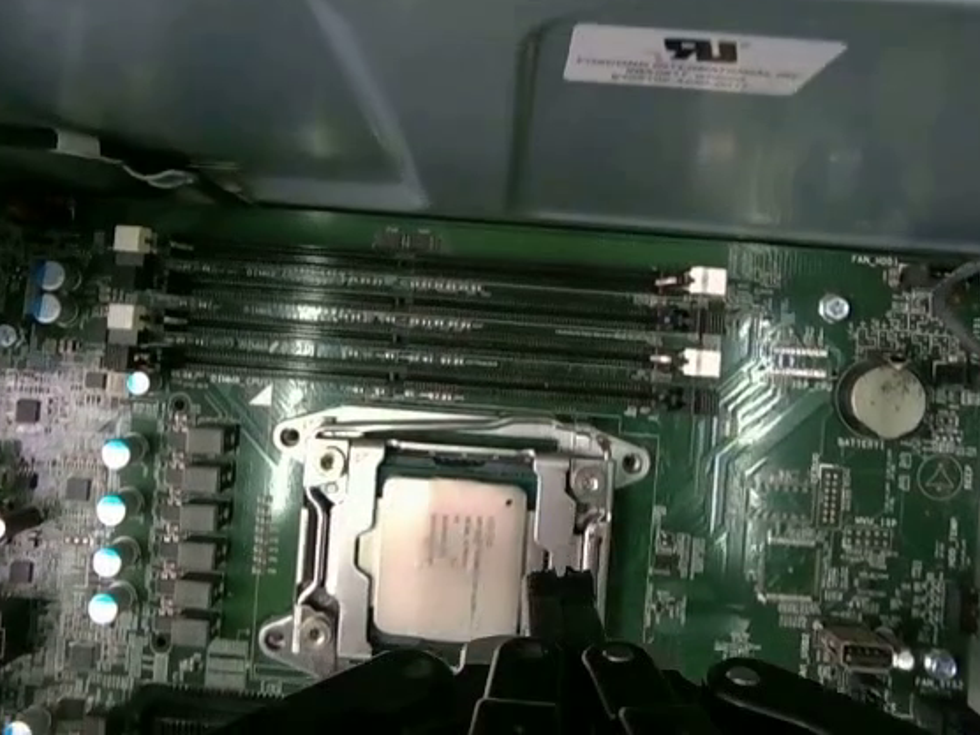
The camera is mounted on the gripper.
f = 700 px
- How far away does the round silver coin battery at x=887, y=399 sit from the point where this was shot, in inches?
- About 7.2 inches
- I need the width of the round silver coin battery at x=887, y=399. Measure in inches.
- About 0.8 inches
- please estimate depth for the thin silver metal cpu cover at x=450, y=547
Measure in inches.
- About 7.2 inches
